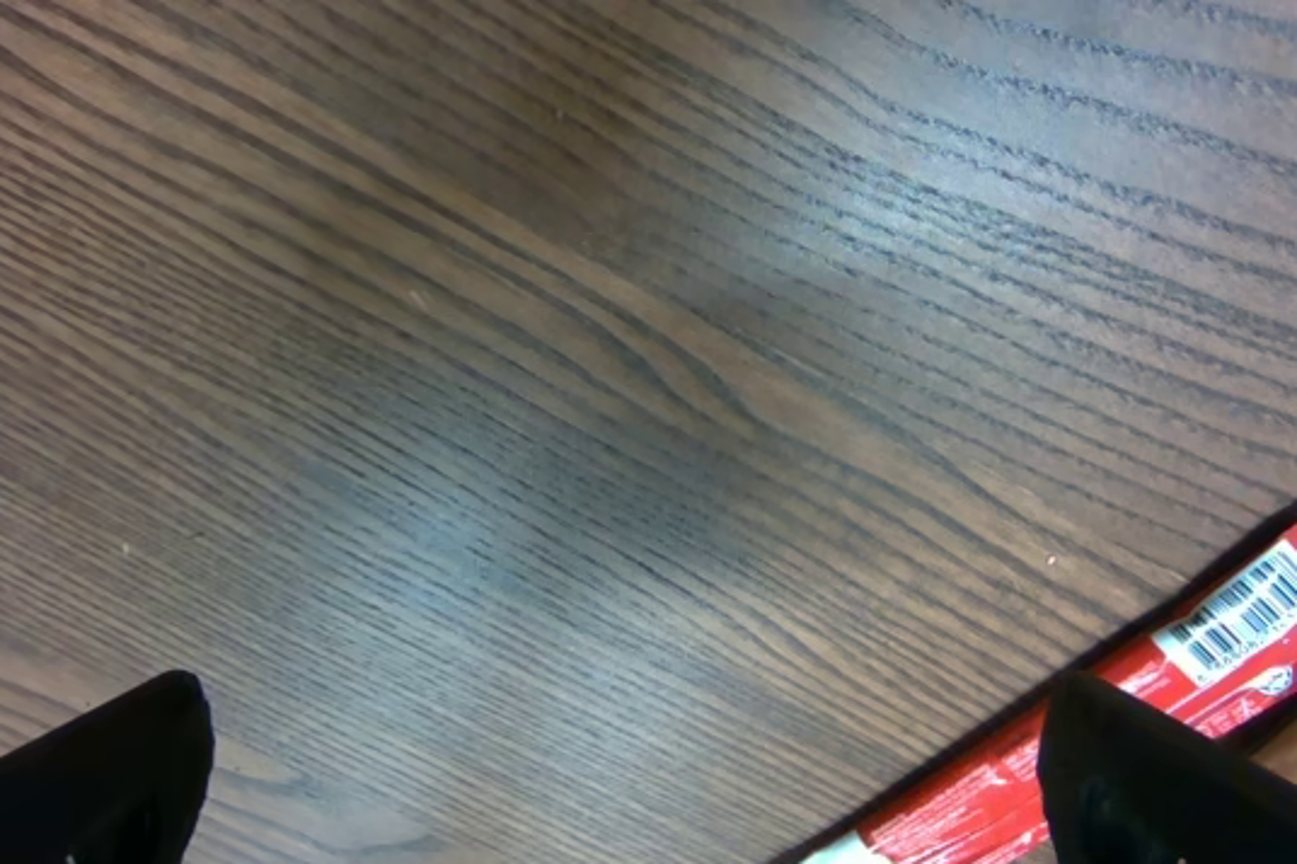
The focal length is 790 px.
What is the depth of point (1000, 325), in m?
0.156
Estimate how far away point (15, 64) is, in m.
0.153
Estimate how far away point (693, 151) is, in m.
0.149
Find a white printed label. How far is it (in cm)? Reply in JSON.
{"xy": [1269, 596], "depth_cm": 16.4}
